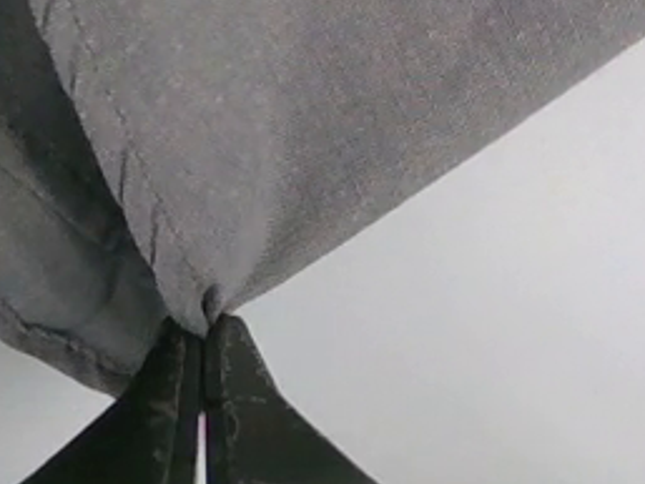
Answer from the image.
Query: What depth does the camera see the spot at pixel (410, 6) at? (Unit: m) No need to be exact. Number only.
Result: 0.15
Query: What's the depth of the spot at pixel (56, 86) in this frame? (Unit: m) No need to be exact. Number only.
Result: 0.14
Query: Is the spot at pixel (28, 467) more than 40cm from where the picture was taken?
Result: No
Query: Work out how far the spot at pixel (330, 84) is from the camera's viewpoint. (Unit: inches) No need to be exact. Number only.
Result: 6
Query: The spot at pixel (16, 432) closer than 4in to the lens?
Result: No
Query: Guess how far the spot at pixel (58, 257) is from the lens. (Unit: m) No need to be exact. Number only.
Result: 0.15
